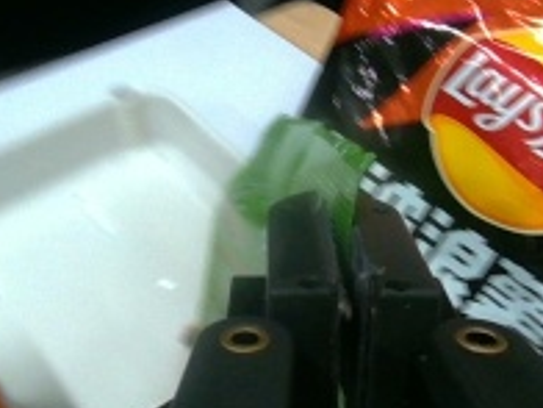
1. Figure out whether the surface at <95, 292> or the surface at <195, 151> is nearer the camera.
surface at <95, 292>
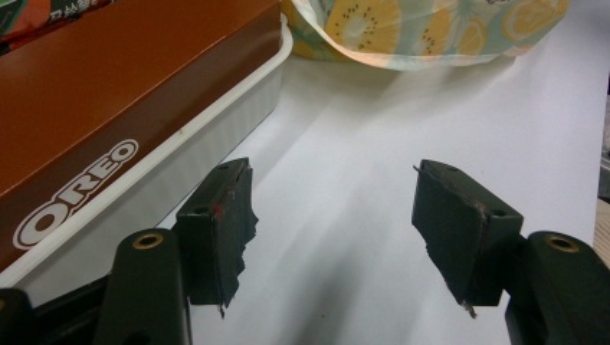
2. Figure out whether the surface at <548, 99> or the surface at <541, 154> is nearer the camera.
surface at <541, 154>
